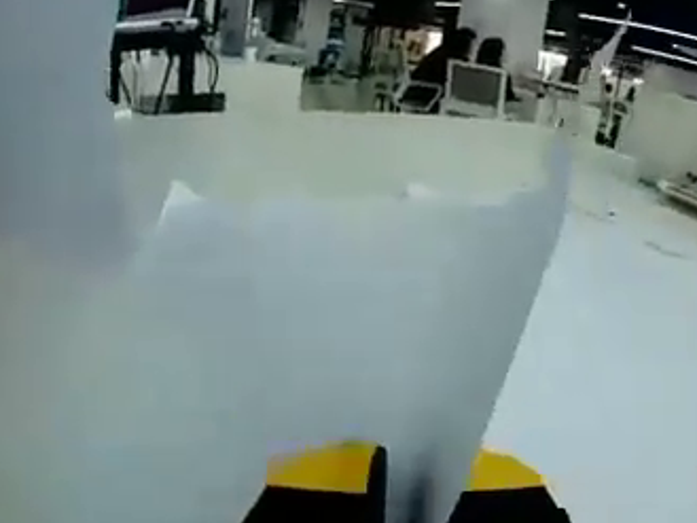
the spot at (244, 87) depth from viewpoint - 197cm
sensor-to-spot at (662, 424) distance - 14cm
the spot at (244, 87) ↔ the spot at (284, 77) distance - 20cm
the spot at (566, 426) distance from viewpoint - 14cm
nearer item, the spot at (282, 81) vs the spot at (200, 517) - the spot at (200, 517)
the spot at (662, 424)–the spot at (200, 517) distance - 17cm
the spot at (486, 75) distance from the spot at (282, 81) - 154cm
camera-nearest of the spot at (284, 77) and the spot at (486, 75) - the spot at (284, 77)
